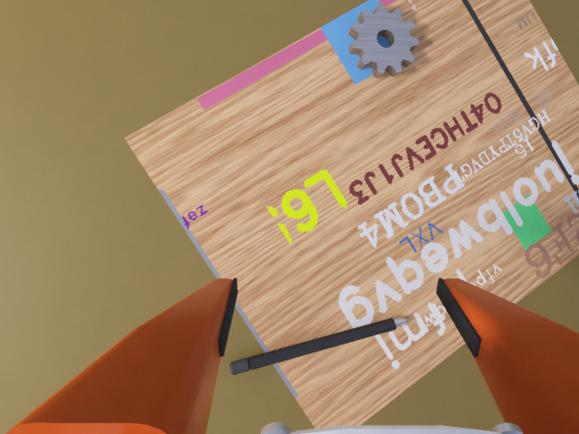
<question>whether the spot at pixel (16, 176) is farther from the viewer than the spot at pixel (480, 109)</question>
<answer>no</answer>
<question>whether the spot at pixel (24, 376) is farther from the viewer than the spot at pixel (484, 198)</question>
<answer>no</answer>
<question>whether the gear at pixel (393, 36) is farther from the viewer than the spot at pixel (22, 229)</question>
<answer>yes</answer>
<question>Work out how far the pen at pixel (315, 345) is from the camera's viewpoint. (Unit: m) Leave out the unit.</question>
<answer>0.221</answer>
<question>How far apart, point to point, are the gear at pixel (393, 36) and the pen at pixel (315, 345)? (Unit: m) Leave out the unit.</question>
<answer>0.187</answer>
